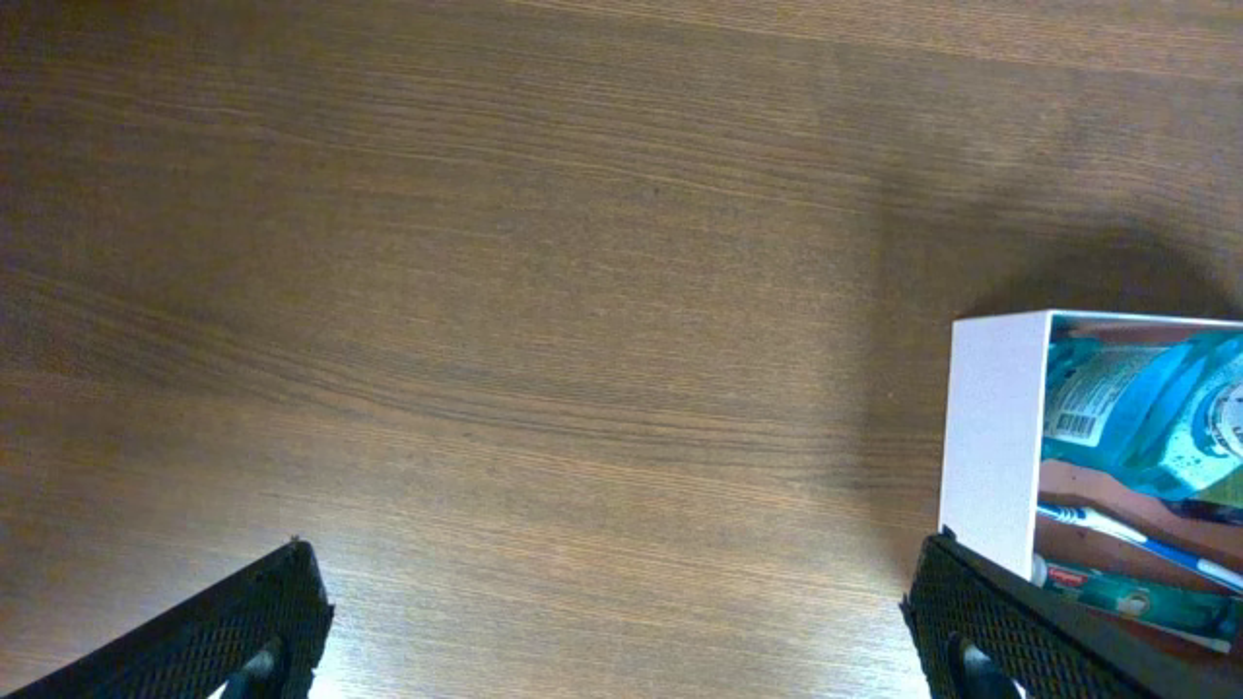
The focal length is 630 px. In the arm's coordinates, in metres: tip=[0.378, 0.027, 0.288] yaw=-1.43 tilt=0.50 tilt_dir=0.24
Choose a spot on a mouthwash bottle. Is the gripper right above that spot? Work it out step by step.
Mouthwash bottle: at (1141, 399)
Spot straight below the gripper: (647, 424)
Gap right in the picture ≈ 0.218 m
Gap up in the picture ≈ 0.023 m
Picture right, in the arm's axes = (cos(yaw), sin(yaw)) = (cos(-1.43), sin(-1.43)) = (0.140, -0.990)
Picture up, in the arm's axes = (-sin(yaw), cos(yaw)) = (0.990, 0.140)
Move = gap right · picture right + gap up · picture up = 0.218 · (0.140, -0.990) + 0.023 · (0.990, 0.140) = (0.053, -0.213) m
Target = tip + move = (0.378, 0.027) + (0.053, -0.213) = (0.431, -0.186) m
Distance to move = √(0.053² + (-0.213)²) = 0.219 m
Lined up (within 0.02 m)? 0.219 ≥ 0.02, so no
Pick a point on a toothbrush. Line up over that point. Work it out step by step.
Toothbrush: at (1084, 517)
Spot straight below the gripper: (647, 424)
Gap right in the picture ≈ 0.262 m
Gap up in the picture ≈ -0.051 m
Picture right, in the arm's axes = (cos(yaw), sin(yaw)) = (cos(-1.43), sin(-1.43)) = (0.140, -0.990)
Picture up, in the arm's axes = (-sin(yaw), cos(yaw)) = (0.990, 0.140)
Move = gap right · picture right + gap up · picture up = 0.262 · (0.140, -0.990) + (-0.051) · (0.990, 0.140) = (-0.014, -0.267) m
Target = tip + move = (0.378, 0.027) + (-0.014, -0.267) = (0.364, -0.240) m
Distance to move = √((-0.014)² + (-0.267)²) = 0.267 m
Already lined up (within 0.02 m)? 0.267 ≥ 0.02, so no
